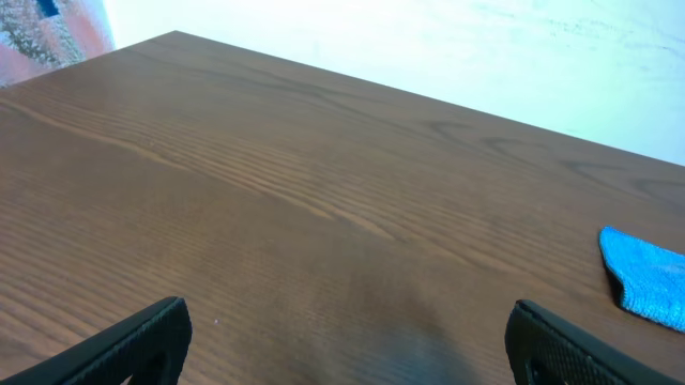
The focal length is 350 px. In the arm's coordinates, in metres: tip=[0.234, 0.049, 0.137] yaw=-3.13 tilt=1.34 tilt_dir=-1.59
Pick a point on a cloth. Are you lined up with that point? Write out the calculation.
Cloth: at (645, 266)
Where the gripper would land if lowered vertically: below the picture
Error right in the picture ≈ 0.318 m
Error up in the picture ≈ 0.163 m
Picture right, in the arm's axes = (cos(yaw), sin(yaw)) = (cos(-3.13), sin(-3.13)) = (-1.000, -0.012)
Picture up, in the arm's axes = (-sin(yaw), cos(yaw)) = (0.012, -1.000)
Move = error right · picture right + error up · picture up = 0.318 · (-1.000, -0.012) + 0.163 · (0.012, -1.000) = (-0.316, -0.167) m
New position = tip + move = (0.234, 0.049) + (-0.316, -0.167) = (-0.082, -0.118) m
Distance to move = √((-0.316)² + (-0.167)²) = 0.357 m
Lined up (within 0.02 m)? 0.357 ≥ 0.02, so no
